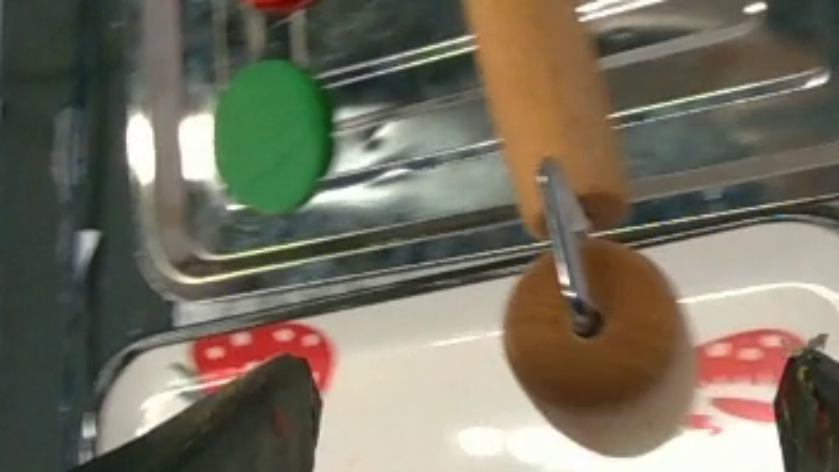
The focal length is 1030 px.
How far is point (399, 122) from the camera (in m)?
0.420
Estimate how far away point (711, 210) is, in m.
0.358
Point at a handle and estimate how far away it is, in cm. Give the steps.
Pixel: (537, 53)
Opposite edges: (476, 45), (575, 19)
Size in pixels = √((575 − 476)² + (45 − 19)²) = 102 px
True size ≈ 2.0 cm
Depth = focal length × true size ÷ size in pixels = 1030 × 2.0 ÷ 102 = 20.2 cm
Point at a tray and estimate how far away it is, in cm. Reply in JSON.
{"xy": [768, 5], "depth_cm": 36.1}
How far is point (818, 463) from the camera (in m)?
0.128
